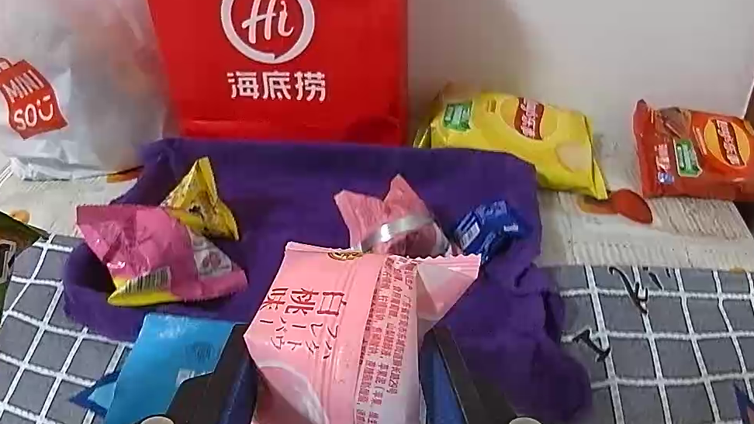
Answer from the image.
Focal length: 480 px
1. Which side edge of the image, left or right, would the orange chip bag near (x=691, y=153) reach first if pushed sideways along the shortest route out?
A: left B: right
B
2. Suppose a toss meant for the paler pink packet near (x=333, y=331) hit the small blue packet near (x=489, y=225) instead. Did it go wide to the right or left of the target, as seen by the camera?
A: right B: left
A
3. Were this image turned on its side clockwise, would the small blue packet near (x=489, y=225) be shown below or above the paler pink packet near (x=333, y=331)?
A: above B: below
B
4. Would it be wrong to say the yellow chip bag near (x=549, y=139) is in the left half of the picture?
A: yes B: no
A
